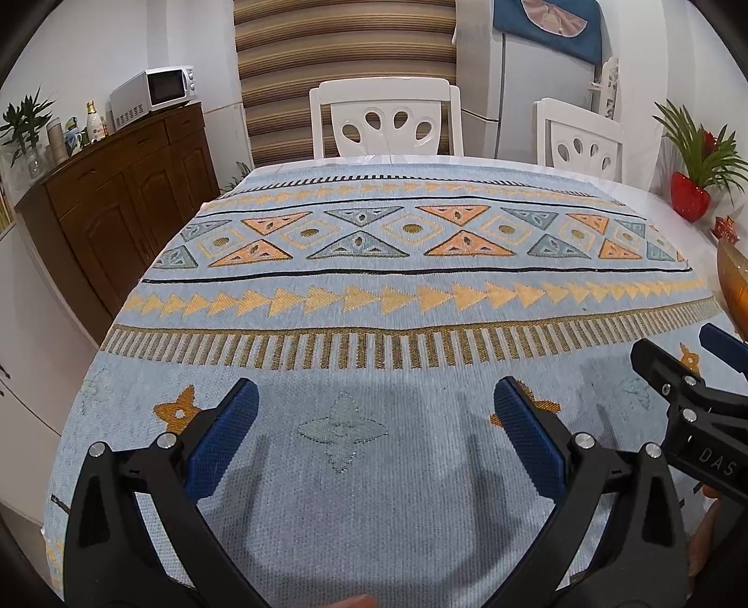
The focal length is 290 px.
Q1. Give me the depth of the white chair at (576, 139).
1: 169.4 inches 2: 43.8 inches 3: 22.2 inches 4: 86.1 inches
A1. 3

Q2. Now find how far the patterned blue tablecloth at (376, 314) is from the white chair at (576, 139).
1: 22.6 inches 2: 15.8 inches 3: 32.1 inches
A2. 3

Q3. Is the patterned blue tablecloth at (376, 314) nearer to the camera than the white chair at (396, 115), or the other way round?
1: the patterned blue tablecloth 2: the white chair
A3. 1

